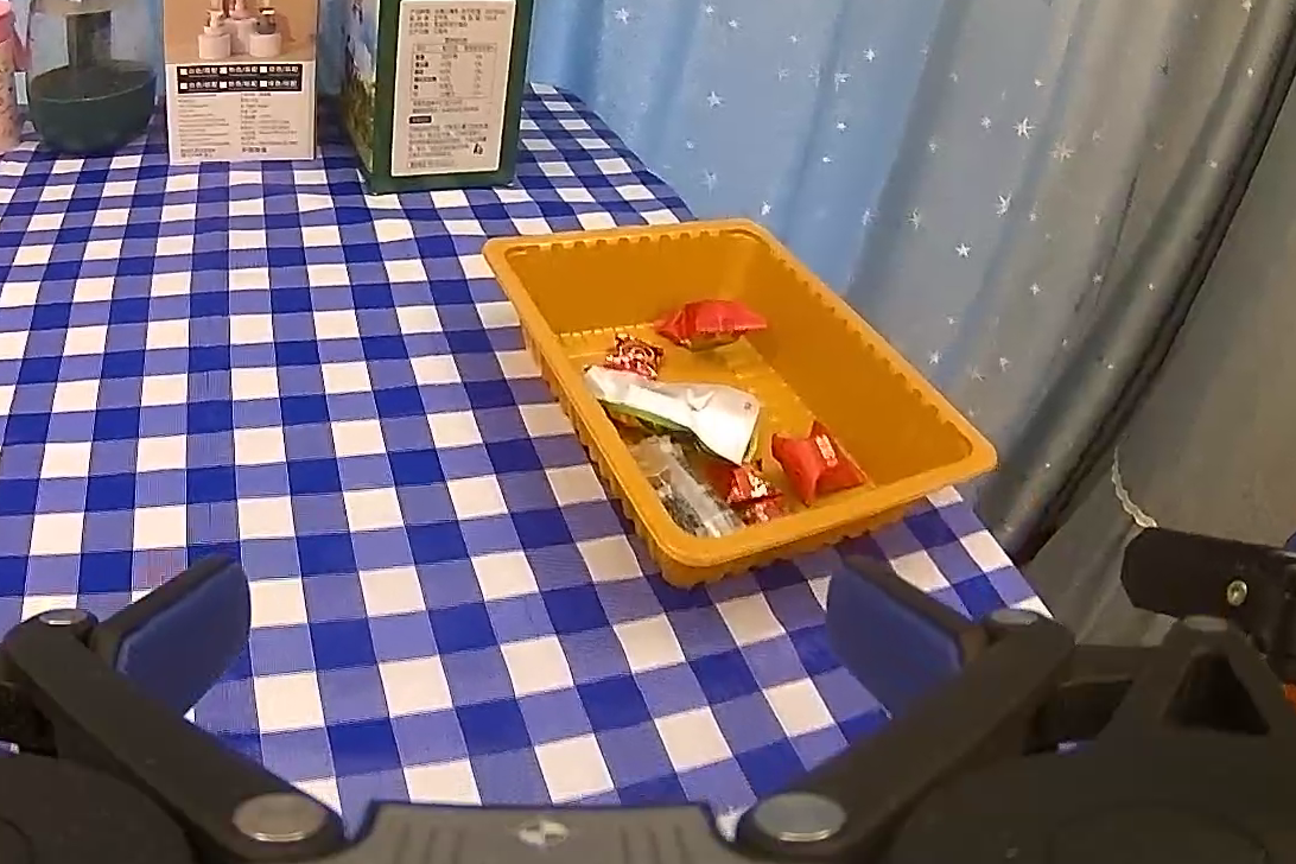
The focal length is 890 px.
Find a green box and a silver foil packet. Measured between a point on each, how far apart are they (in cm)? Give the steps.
Green box: pixel (431, 63), depth ≈ 66.3 cm
Silver foil packet: pixel (702, 419), depth ≈ 49.2 cm
Difference across the image ≈ 31.5 cm
Depth difference = 66.3 - 49.2 = 17.1 cm
Distance = √(difference across the image² + depth difference²) = √(31.5² + 17.1²) = 35.8 cm
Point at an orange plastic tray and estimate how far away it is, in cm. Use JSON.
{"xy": [902, 368], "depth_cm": 49.5}
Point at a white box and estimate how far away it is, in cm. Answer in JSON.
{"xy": [242, 51], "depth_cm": 68.4}
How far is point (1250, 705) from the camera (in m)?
0.062
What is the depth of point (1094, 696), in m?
0.074
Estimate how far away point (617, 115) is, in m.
1.068
